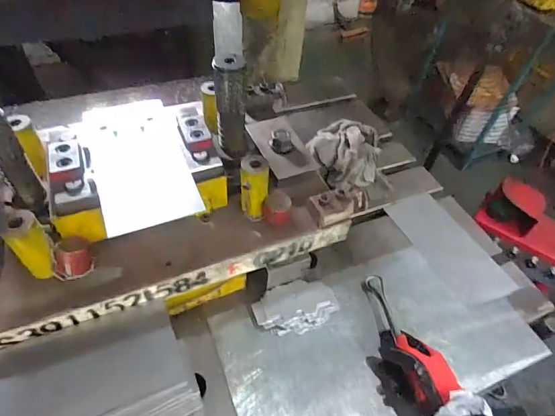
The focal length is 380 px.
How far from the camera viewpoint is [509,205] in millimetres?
1138

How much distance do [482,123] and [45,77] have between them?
2.506m

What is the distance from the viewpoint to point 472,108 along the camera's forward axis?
7.271 ft

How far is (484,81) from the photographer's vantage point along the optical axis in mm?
2092

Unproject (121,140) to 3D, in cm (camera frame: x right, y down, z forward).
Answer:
(-23.4, -10.1, 57.4)

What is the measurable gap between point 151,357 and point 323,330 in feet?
0.876

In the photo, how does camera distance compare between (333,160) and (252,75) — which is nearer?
(333,160)

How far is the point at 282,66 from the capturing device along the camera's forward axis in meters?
1.061

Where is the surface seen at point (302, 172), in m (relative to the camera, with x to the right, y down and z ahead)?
(0.042, -0.059, 0.639)

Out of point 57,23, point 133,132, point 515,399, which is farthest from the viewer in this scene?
point 515,399

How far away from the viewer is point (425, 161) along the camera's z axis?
1.808 meters

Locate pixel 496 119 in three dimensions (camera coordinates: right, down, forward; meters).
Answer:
(1.300, -0.523, 2.259)

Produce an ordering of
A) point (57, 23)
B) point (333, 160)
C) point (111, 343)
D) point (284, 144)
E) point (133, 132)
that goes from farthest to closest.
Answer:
point (333, 160)
point (284, 144)
point (133, 132)
point (111, 343)
point (57, 23)

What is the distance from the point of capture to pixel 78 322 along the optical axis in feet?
1.655

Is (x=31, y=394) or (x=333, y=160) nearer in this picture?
(x=31, y=394)

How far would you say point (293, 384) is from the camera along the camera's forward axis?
1.867 feet

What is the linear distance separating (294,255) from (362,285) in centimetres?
15.1

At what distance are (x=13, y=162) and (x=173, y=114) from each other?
9.33 inches

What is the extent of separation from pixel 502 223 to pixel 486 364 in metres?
0.686

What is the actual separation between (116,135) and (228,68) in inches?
8.12

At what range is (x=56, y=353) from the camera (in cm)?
48.6

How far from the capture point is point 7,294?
0.490m

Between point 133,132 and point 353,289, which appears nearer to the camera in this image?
point 133,132
